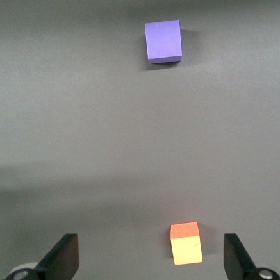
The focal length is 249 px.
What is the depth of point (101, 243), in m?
0.580
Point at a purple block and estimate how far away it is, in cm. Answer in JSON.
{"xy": [163, 41], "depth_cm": 43.3}
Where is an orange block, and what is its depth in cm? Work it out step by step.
Position in the image: (186, 244)
Opposite edges: (171, 245), (200, 241)
Size in the image = √((200 - 171)² + (245 - 241)²) = 29 px
Physical size ≈ 6.1 cm
Depth = focal length · physical size / size in the image = 249 · 6.1 / 29 = 52.4 cm
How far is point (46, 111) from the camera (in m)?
0.519
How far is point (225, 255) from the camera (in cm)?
14.4
